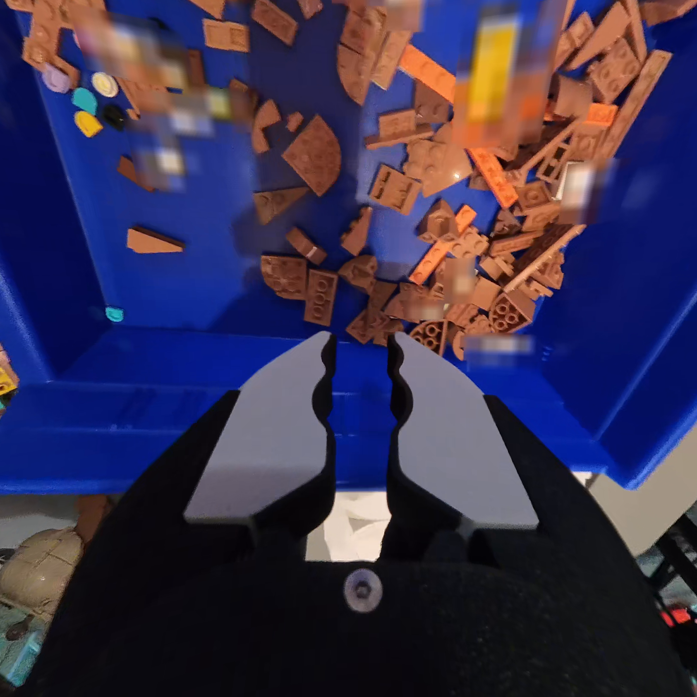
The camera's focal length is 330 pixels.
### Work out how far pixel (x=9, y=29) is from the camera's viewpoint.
13.4 cm from the camera.

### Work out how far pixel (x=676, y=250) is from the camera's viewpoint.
13.5 cm from the camera.

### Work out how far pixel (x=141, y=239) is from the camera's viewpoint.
17.1 cm from the camera.

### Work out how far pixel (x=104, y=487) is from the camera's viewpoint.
13.0 cm from the camera.

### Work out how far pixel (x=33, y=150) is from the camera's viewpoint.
14.6 cm from the camera.

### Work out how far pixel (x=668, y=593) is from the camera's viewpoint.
247.4 cm from the camera.

